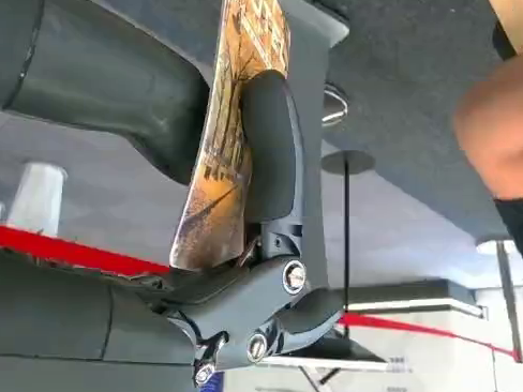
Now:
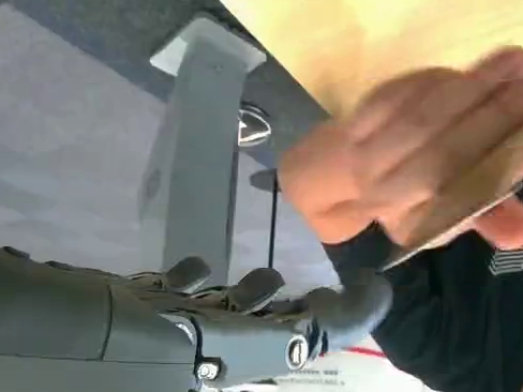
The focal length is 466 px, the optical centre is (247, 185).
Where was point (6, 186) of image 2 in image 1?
[80, 183]
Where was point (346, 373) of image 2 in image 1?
[413, 359]
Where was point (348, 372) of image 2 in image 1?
[415, 358]
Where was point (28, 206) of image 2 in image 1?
[97, 200]
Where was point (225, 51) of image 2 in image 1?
[308, 26]
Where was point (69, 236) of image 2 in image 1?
[134, 229]
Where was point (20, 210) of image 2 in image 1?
[90, 205]
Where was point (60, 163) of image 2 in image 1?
[131, 155]
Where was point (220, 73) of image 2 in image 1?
[305, 50]
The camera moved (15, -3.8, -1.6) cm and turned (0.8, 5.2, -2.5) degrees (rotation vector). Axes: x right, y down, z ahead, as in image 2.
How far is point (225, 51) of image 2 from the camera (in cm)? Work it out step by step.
In image 1: (308, 26)
Lens distortion: small
With the camera's turn undone = (308, 26) rotated by (-0.8, -5.2, 2.5) degrees = (272, 36)
Shift in x = 272 − 225 = 47 px
Pixels from centre = 272 − 247 = 25 px
Depth = (focal length × move right − pixels from centre × move ahead) / shift = (466 × 15 − 25 × (-1.6)) / 47 = (6990 − (-40)) / 47 = 7030 / 47 = 149.6 cm
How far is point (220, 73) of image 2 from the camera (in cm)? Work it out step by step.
In image 1: (305, 50)
Lens distortion: small
With the camera's turn undone = (305, 50) rotated by (-0.8, -5.2, 2.5) degrees = (268, 60)
Shift in x = 268 − 220 = 48 px
Pixels from centre = 268 − 247 = 21 px
Depth = (focal length × move right − pixels from centre × move ahead) / shift = (466 × 15 − 21 × (-1.6)) / 48 = (6990 − (-33.6)) / 48 = 7023.6 / 48 = 146.3 cm
